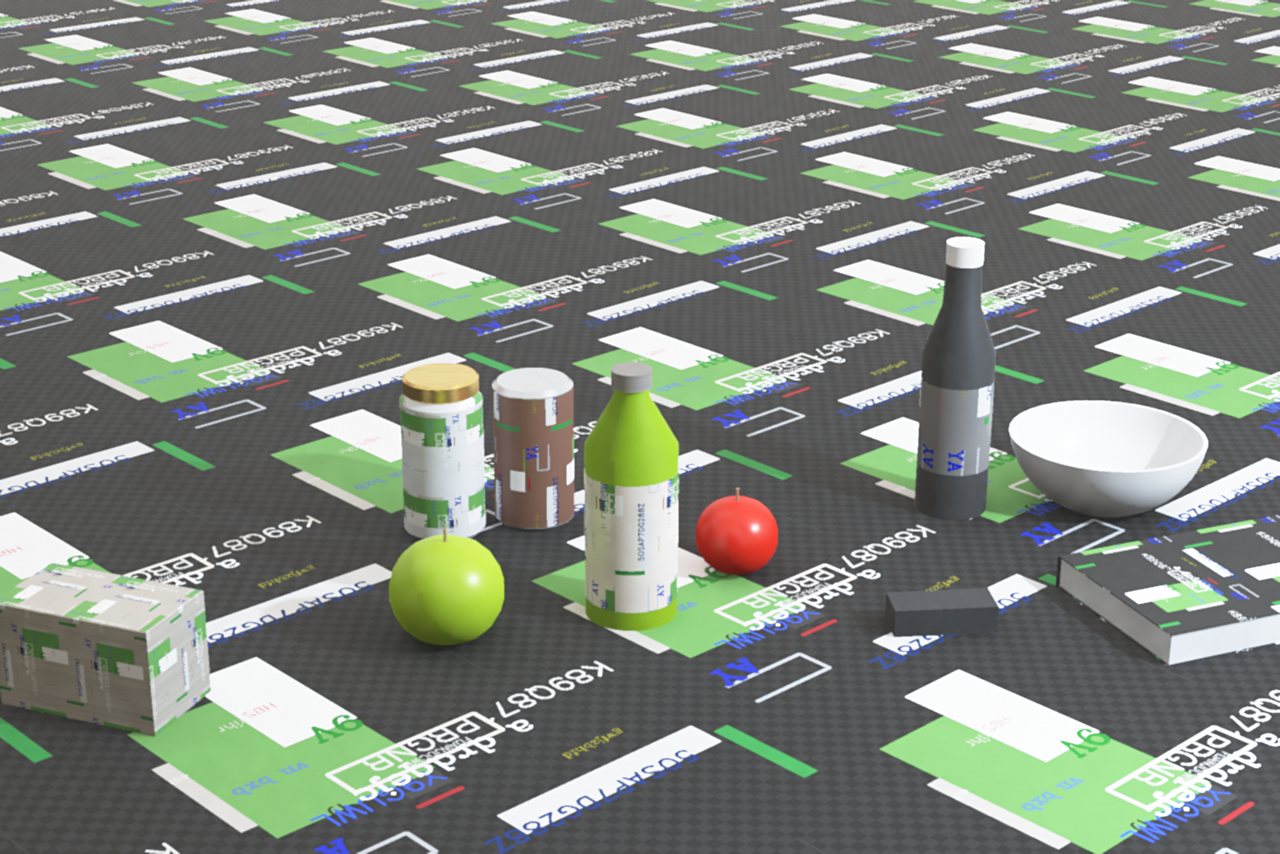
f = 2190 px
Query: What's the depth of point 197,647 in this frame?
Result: 5.0 feet
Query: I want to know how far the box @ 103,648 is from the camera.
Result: 4.8 feet
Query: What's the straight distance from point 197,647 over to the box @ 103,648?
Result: 0.2 feet
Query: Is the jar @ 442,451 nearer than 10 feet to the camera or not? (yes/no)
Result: Yes
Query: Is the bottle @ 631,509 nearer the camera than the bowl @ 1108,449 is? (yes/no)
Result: Yes
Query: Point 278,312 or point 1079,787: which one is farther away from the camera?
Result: Point 278,312
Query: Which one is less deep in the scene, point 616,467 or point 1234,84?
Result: Point 616,467
